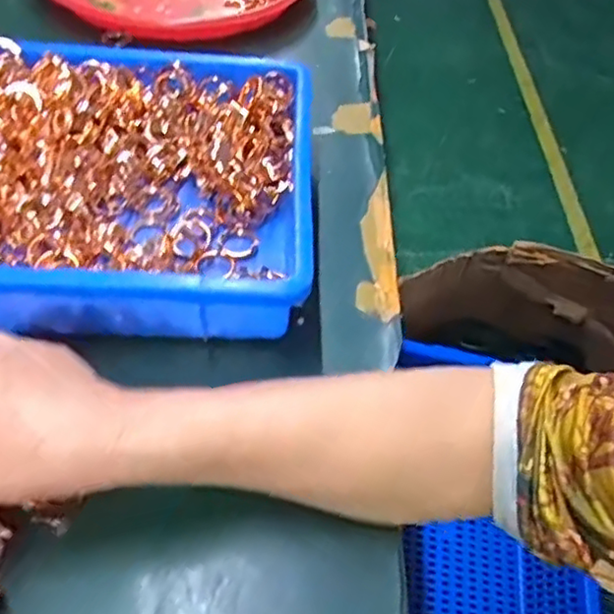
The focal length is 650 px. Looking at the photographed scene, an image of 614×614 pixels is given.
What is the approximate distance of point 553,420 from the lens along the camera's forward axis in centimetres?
29.6

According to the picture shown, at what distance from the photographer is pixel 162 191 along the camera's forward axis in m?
0.475

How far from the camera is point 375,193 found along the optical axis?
0.498 m

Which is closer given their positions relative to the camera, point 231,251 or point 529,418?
point 529,418

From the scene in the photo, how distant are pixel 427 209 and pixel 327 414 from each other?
46.96 inches

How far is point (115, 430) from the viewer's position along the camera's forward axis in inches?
11.40

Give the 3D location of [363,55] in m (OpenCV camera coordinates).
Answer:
(0.057, -0.252, 0.633)

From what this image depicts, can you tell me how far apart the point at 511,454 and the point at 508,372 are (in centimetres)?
4.3

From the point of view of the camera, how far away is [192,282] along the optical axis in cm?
35.6

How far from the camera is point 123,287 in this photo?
36.3 centimetres

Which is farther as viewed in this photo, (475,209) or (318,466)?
(475,209)

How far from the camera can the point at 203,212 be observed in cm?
46.4

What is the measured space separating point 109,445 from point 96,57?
33.5 centimetres

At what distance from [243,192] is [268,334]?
112 millimetres

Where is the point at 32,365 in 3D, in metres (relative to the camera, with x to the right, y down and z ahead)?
(-0.125, 0.026, 0.308)

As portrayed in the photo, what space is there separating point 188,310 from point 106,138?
0.590ft

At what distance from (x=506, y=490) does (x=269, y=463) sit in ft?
0.381

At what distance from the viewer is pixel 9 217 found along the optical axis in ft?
1.437

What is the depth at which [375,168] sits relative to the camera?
513 mm

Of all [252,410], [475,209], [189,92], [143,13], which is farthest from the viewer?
[475,209]

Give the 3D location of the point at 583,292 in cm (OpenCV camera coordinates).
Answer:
(40.0, -2.1, 91.7)

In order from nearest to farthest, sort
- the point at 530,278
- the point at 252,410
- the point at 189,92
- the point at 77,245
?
the point at 252,410, the point at 77,245, the point at 189,92, the point at 530,278
